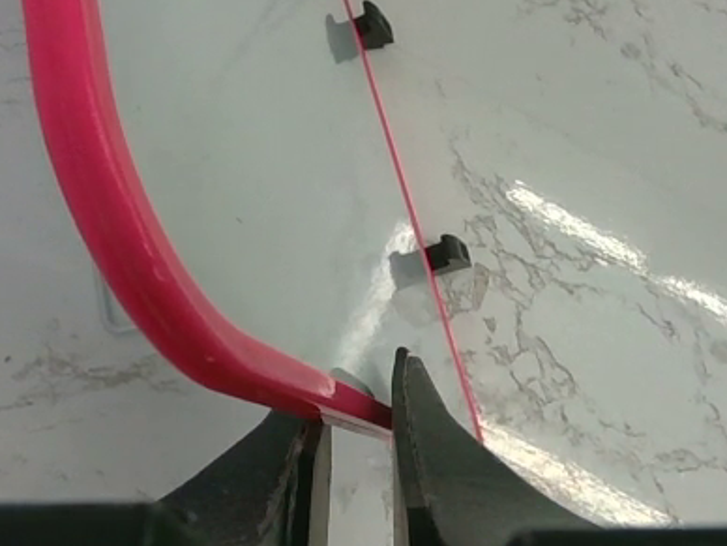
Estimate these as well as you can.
is the camera less than 220 millimetres away from the spot at pixel 293,14
(Y/N)
N

What distance separates the spot at pixel 546,404 from the camera? Roughly is fine.
approximately 364 millimetres

Which is the more faraway one, the spot at pixel 345,470 or the spot at pixel 692,51?
the spot at pixel 692,51

What is the direct line distance between the spot at pixel 293,14 and the spot at pixel 587,303? Roughly is fine.
approximately 237 millimetres

Camera-to-spot at pixel 473,417 range? Roughly is fine.
approximately 357 millimetres

